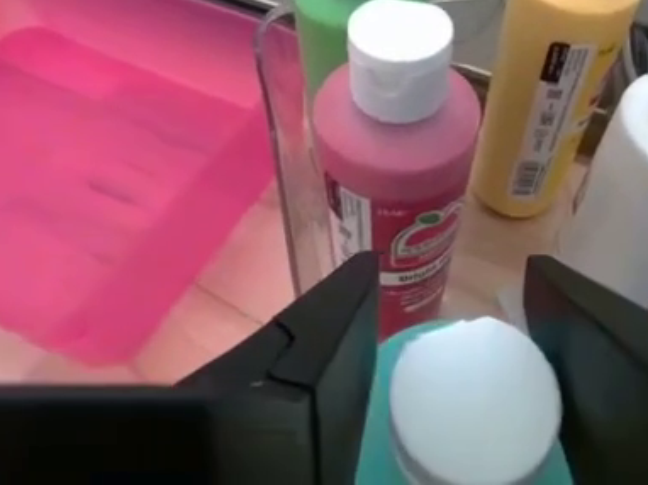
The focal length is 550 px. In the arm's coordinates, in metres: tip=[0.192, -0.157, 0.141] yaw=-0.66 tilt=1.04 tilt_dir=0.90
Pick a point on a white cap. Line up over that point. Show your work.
White cap: at (470, 394)
Where the gripper would land: (418, 462)
Gap right in the image ≈ -0.001 m
Gap up in the image ≈ -0.028 m (measured in the arm's xy plane; from this camera angle, the point appears above the landing spot)
Image right, in the arm's axes = (cos(yaw), sin(yaw)) = (cos(-0.66), sin(-0.66)) = (0.790, -0.613)
Image up, in the arm's axes = (-sin(yaw), cos(yaw)) = (0.613, 0.790)
Move = gap right * image right + gap up * image up = -0.001 * (0.790, -0.613) + (-0.028) * (0.613, 0.790) = (-0.018, -0.022) m
Target = tip + move = (0.192, -0.157) + (-0.018, -0.022) = (0.174, -0.179) m
Length of the move = sqrt((-0.018)^2 + (-0.022)^2) = 0.028 m
Lined up before moving (within 0.02 m)? 0.028 >= 0.02, so no
